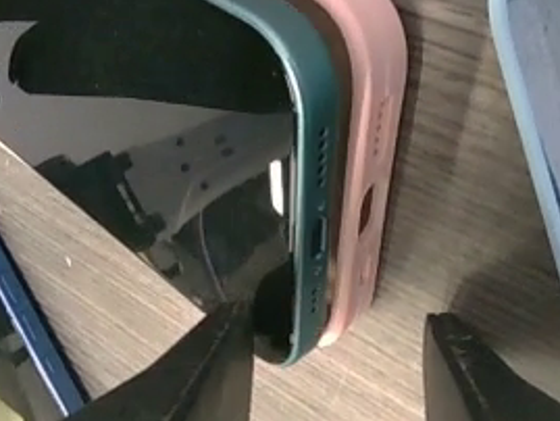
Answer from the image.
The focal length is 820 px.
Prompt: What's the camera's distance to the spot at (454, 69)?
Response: 12 cm

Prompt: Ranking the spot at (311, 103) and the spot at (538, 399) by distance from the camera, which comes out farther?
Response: the spot at (311, 103)

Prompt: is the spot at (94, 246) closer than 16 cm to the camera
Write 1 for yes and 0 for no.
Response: 0

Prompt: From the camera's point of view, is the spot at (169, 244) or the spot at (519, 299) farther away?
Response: the spot at (169, 244)

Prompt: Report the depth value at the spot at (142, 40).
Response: 14 cm

